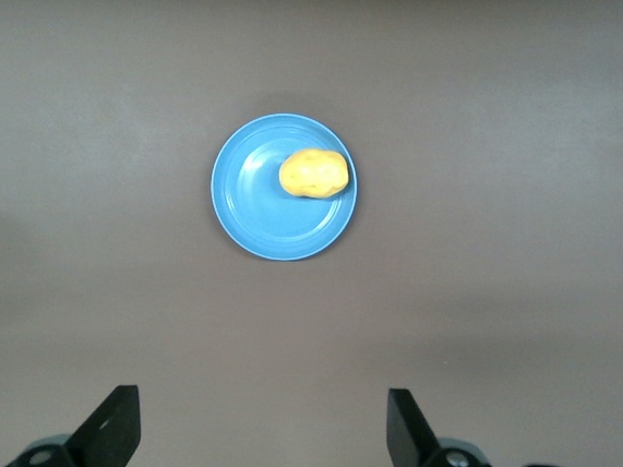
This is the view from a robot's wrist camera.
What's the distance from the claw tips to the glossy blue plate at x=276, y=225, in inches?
Estimated at 17.3 inches.
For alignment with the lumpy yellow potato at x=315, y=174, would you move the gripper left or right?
Right!
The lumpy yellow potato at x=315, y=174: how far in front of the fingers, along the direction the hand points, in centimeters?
Still 39.3 centimeters.
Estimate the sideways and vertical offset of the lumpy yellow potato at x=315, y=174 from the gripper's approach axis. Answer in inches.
You'd move 1.6 inches right and 4.1 inches up.
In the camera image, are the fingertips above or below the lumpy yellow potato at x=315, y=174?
The fingertips appear below the lumpy yellow potato at x=315, y=174 in the camera image.
